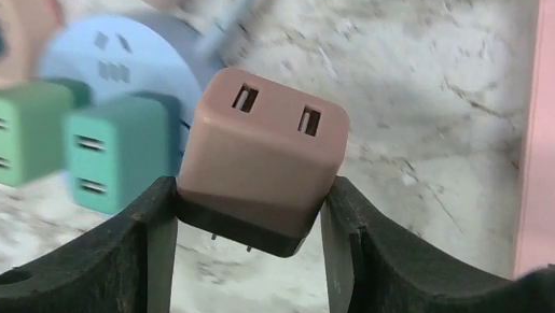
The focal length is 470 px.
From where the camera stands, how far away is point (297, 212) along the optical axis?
0.421ft

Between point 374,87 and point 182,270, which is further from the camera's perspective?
point 182,270

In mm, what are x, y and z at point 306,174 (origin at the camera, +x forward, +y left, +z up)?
(120, -7, -5)

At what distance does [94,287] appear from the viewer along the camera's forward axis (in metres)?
0.071

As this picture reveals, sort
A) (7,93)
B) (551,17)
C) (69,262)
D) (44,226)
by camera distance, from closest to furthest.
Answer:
1. (69,262)
2. (551,17)
3. (7,93)
4. (44,226)

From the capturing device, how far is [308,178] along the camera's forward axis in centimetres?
12.1

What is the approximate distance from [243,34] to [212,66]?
2.1 centimetres

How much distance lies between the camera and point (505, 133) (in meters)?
0.190

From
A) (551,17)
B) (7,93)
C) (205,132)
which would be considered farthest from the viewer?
(7,93)

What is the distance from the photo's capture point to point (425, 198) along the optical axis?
0.693ft

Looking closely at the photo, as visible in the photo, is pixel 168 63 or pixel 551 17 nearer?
pixel 551 17

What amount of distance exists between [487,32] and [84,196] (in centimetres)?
17.2

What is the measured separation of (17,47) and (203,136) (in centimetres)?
17.3

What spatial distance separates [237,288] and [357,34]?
15.6 cm

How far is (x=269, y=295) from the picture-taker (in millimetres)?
261

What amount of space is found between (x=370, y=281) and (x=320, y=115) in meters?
0.055

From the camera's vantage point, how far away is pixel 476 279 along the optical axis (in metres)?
0.072

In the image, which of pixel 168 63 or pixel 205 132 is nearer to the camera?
pixel 205 132

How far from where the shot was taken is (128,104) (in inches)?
7.43

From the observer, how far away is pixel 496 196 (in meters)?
0.199

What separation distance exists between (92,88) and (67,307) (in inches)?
7.24

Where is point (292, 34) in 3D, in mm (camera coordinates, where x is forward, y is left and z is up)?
(211, -7, 56)

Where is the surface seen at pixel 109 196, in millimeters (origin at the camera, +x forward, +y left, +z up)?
(180, 65, -15)
